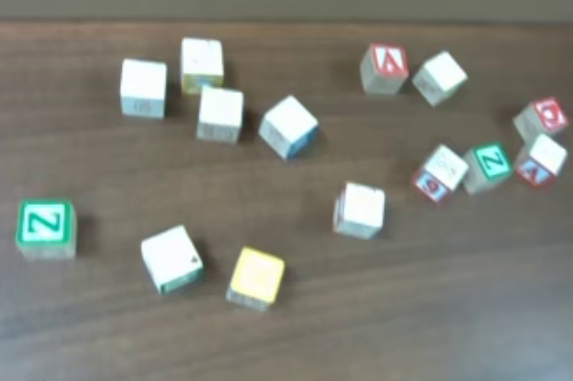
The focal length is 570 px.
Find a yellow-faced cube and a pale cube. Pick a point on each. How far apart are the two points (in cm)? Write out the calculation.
Yellow-faced cube: at (259, 270), depth ≈ 37.6 cm
Pale cube: at (290, 126), depth ≈ 42.2 cm
Difference in the image plane ≈ 10.3 cm
Depth difference = 42.2 - 37.6 = 4.6 cm
Distance = √(difference in the image plane² + depth difference²) = √(10.3² + 4.6²) = 11.3 cm
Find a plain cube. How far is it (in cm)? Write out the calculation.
Location: (144, 72)
Edges: (141, 115), (144, 61)
Size in the image = √((144 - 141)² + (115 - 61)²) = 54 px
True size ≈ 3.9 cm
Distance = focal length · true size / size in the image = 570 · 3.9 / 54 = 41.2 cm
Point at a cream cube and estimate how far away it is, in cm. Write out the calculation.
Location: (442, 77)
Edges: (421, 93), (457, 63)
Size in the image = √((457 - 421)² + (93 - 63)²) = 47 px
True size ≈ 4.0 cm
Distance = focal length · true size / size in the image = 570 · 4.0 / 47 = 48.5 cm
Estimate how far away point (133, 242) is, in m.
0.389
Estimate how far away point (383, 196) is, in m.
0.458
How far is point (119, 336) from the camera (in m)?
0.365
